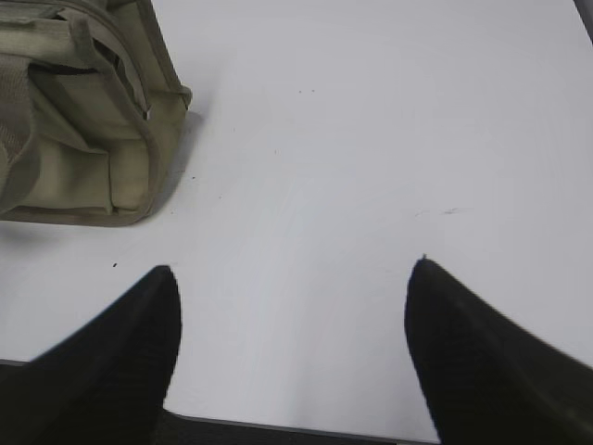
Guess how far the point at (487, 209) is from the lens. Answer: 0.400 m
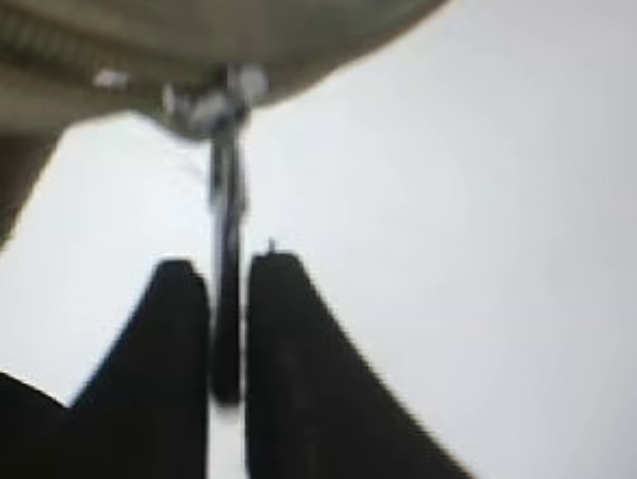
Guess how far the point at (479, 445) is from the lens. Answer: 0.336 m
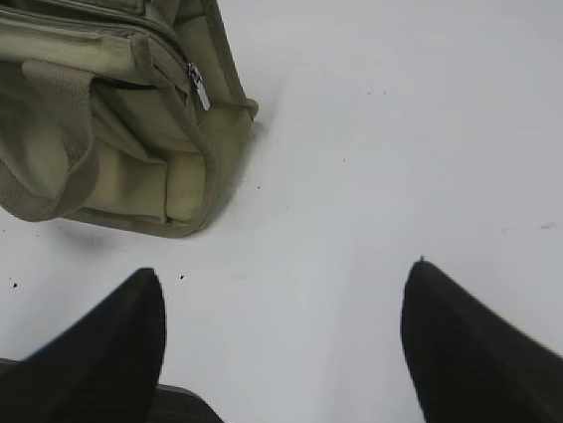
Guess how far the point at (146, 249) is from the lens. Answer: 0.430 m
